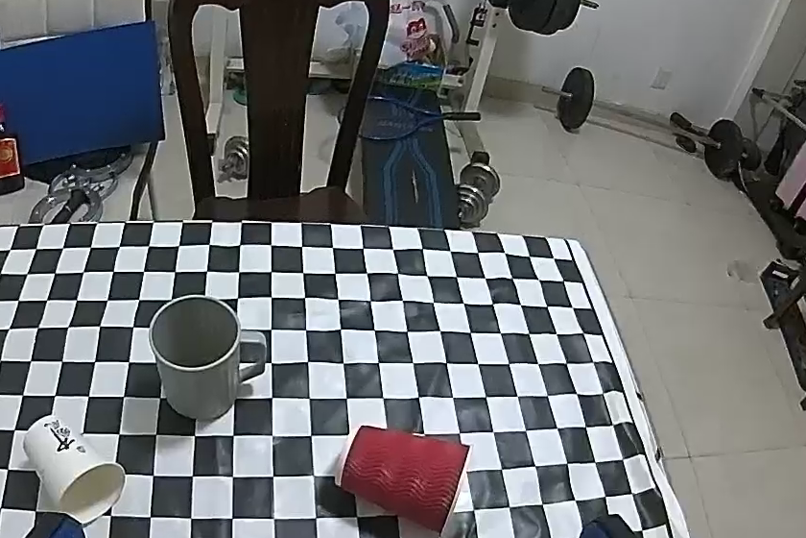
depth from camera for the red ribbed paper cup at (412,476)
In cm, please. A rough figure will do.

44 cm

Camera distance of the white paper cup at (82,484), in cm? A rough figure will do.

45 cm

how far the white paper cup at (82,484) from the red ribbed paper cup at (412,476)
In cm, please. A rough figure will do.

27 cm

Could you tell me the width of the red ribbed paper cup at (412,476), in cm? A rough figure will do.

6 cm

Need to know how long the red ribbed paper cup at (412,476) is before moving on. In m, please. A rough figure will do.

0.09 m

